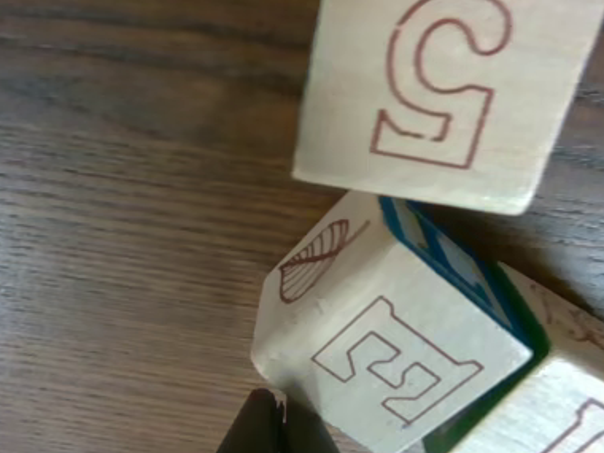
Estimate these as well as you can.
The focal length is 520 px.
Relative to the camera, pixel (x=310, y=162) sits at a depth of 0.064 m.
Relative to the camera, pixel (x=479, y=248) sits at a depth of 0.102 m.
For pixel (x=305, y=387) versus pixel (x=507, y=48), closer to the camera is pixel (x=507, y=48).
